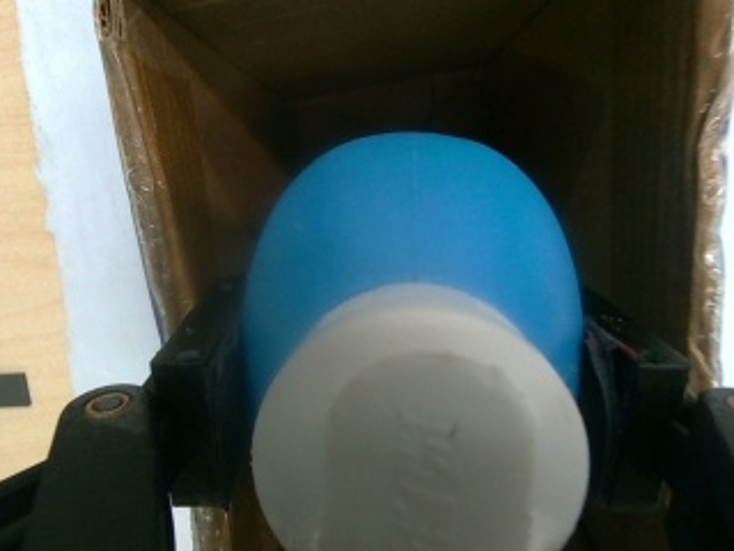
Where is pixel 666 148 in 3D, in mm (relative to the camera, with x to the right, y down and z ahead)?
(53, -23, 91)

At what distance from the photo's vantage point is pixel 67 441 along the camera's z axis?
0.197 ft

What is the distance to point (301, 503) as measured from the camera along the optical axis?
5.9cm

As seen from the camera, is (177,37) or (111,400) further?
(177,37)

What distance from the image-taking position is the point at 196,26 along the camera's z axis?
10.7cm

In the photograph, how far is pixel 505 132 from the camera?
198 millimetres

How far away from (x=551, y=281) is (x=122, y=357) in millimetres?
256

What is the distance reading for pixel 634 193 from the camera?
0.103m

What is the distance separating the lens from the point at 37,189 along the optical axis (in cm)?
26.9

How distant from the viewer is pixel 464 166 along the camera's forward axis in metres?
0.084

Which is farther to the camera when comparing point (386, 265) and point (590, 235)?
point (590, 235)

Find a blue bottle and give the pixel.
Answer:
(411, 276)

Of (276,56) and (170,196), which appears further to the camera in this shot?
(276,56)

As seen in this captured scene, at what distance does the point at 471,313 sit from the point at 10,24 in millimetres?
308

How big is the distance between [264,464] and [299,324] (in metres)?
0.022

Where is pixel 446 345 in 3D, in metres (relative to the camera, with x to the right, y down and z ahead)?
(0.009, 0.008, 0.058)

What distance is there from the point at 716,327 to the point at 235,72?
0.132 metres

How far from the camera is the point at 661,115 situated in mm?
92
